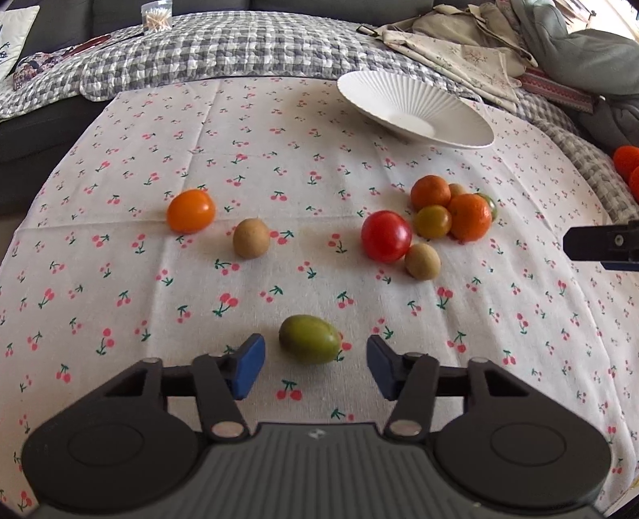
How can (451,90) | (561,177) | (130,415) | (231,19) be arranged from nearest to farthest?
(130,415), (561,177), (451,90), (231,19)

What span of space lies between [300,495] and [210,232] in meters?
0.202

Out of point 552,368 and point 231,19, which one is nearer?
point 552,368

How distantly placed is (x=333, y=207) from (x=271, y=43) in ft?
1.170

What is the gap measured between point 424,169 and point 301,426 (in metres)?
0.304

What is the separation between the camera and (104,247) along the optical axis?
195 millimetres

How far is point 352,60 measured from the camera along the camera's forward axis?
42.3 cm

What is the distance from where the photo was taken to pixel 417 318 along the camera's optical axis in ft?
0.631

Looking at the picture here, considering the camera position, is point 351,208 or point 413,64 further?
point 413,64

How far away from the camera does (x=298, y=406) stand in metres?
0.151

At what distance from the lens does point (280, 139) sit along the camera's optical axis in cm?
30.3

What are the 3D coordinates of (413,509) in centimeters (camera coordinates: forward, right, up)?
(3.6, 1.6, -4.2)

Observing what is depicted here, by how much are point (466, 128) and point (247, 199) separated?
1.014 ft

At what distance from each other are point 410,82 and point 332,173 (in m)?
0.261

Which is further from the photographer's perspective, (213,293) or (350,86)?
(350,86)

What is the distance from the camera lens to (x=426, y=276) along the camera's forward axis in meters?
0.207

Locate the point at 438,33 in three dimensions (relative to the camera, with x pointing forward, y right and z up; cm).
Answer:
(58.8, 31.6, 60.4)

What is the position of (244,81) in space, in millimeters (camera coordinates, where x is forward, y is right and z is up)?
(390, -112, 270)

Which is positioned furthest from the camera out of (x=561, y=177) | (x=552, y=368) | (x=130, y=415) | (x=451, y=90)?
(x=451, y=90)

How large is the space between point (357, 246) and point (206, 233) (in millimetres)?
114

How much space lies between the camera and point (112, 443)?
1.77 inches

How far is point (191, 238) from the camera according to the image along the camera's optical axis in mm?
210

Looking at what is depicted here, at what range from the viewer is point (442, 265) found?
0.734ft
